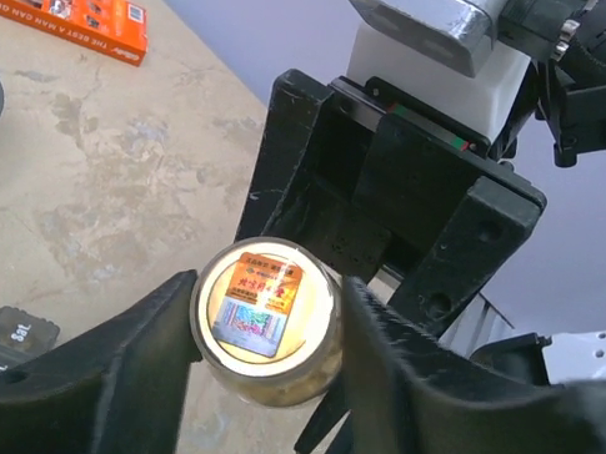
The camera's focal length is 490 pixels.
Q: Looking at this photo, would you say the spot at pixel 326,140 is nearer to the camera than the spot at pixel 255,376?
A: no
Q: Quick one: depth of the spot at pixel 174,82?
A: about 59.7 cm
Q: How far does the spot at pixel 23,321 lie from the point of view of this shot?
A: about 30.4 cm
Q: What is the distance between the spot at pixel 534,364 and the spot at pixel 23,321, measured point to point?
A: about 36.4 cm
Q: Tell me the distance from the viewpoint to the spot at pixel 534,364.
A: about 37.6 cm
Q: Which is the more distant of the spot at pixel 596,275 and the spot at pixel 329,399?
A: the spot at pixel 596,275
Q: Not the pixel distance, the real one: how far is the spot at pixel 174,82 from the spot at pixel 596,275?
A: about 58.0 cm
